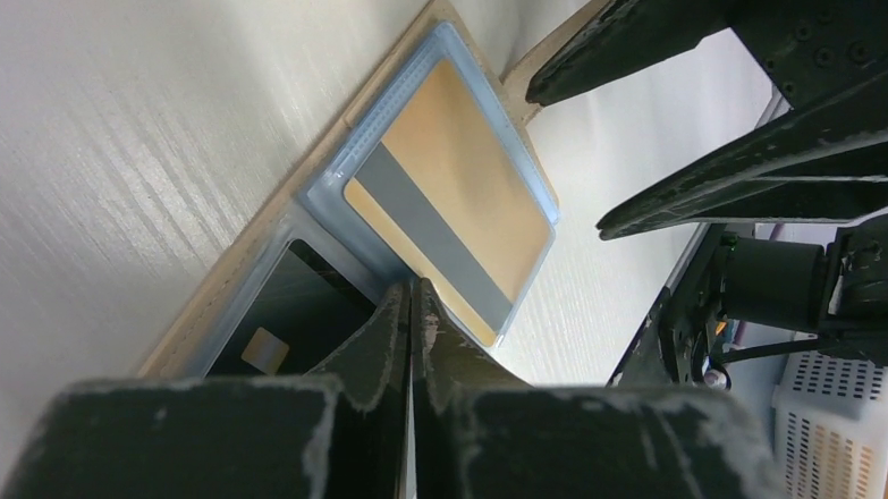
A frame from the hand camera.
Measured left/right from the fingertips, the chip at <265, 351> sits 3.4cm to the left.
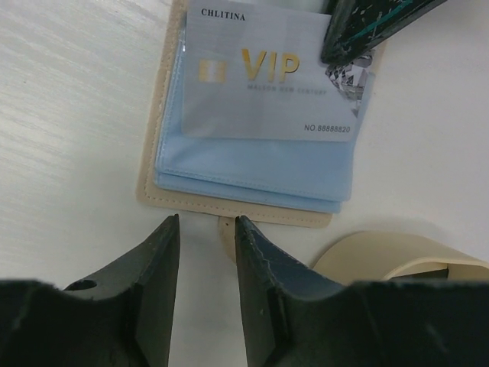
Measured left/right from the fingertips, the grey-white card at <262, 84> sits 2.4cm to the right.
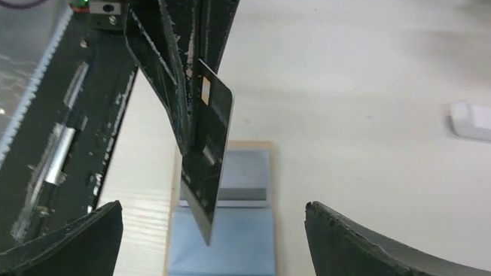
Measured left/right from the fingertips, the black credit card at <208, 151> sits 0.2cm to the left.
